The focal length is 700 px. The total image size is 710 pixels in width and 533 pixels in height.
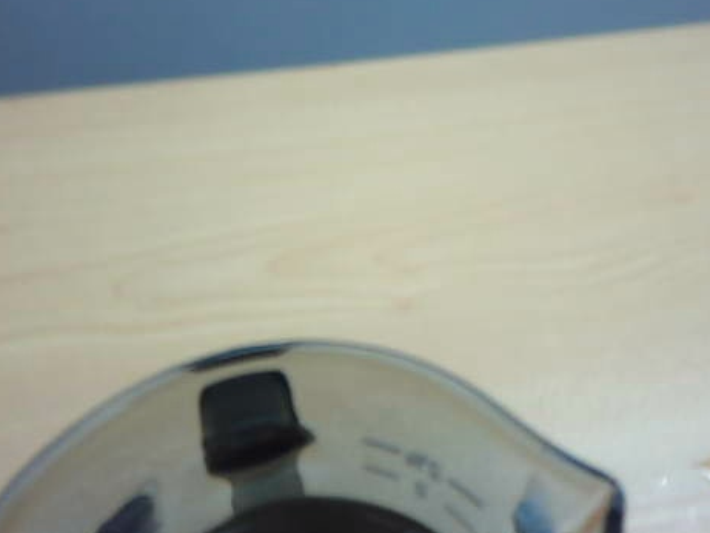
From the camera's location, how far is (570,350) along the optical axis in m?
0.283

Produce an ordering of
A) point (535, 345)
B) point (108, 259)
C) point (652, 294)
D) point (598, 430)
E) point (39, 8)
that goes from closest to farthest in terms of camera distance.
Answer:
point (598, 430), point (535, 345), point (652, 294), point (108, 259), point (39, 8)

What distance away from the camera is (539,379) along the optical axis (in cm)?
27.2

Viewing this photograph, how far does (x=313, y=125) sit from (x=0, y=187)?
0.169m

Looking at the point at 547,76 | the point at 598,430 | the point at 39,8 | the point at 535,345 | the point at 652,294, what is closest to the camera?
the point at 598,430

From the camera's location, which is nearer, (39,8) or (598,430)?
(598,430)

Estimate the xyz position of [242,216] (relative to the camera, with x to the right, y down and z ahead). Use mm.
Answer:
(-56, -25, 351)

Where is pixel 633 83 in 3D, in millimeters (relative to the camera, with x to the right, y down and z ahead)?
(184, -120, 451)

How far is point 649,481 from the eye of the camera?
238 mm

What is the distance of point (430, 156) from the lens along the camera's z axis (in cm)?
39.0

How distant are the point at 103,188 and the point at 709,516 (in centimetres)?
30.9

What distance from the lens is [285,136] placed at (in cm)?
40.7

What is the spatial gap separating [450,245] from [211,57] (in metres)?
0.858

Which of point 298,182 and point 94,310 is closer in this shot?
point 94,310

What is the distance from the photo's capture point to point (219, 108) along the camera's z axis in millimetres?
431

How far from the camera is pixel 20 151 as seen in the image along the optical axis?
39.6 centimetres

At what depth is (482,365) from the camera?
0.277m

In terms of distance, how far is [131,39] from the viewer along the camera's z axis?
1.022 metres

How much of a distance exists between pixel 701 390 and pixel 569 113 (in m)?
0.213

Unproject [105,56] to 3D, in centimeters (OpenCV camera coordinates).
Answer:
(-35.8, -30.3, 102.3)

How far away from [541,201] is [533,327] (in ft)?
0.300

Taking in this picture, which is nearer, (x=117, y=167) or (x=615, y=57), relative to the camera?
(x=117, y=167)

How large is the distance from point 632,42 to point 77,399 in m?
0.436
